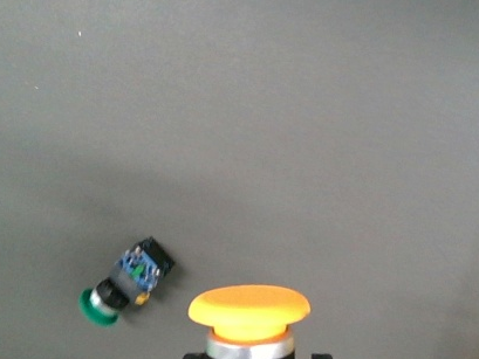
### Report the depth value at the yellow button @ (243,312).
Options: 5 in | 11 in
5 in

